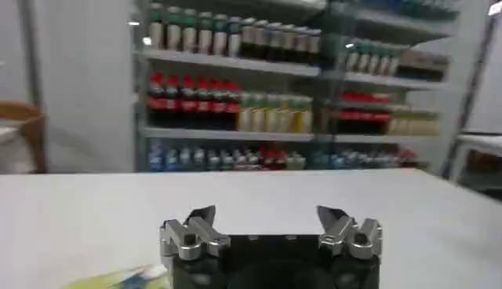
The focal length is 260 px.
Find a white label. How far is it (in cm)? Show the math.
Position in the image: (205, 34)
Edge pixels: (204, 53), (205, 30)
Size in the image = sqrt((205 - 204)^2 + (53 - 30)^2) = 23 px
Real size ≈ 10.5 cm
Distance from the camera = focal length * real size / size in the image = 260 * 10.5 / 23 = 118.7 cm
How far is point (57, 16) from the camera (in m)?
1.477
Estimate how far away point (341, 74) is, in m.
1.330
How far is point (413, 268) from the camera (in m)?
0.341
